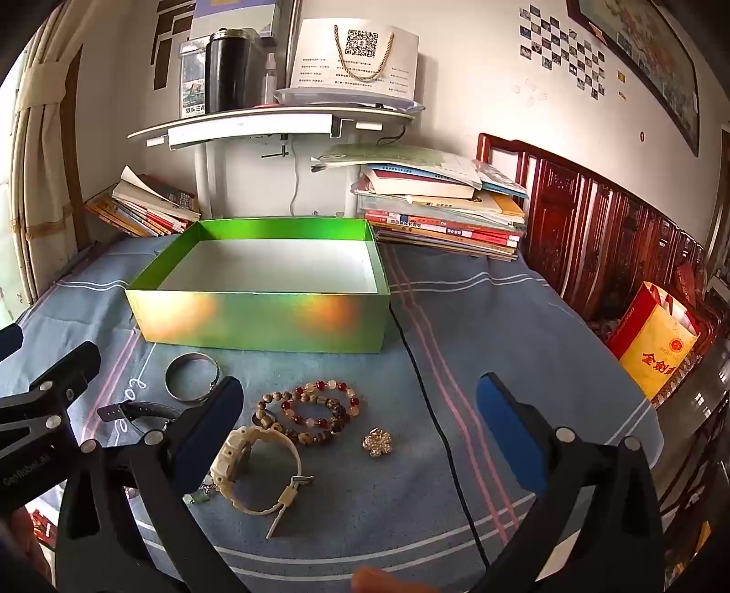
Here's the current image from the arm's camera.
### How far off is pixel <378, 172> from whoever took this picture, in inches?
approx. 16.5 in

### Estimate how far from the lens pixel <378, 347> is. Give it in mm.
approx. 280 mm

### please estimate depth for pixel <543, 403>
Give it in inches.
approx. 9.1 in

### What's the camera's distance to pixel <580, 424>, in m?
approx. 0.204 m

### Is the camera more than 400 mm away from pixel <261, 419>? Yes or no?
no

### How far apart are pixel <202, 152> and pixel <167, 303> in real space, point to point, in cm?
approx. 44.4 cm

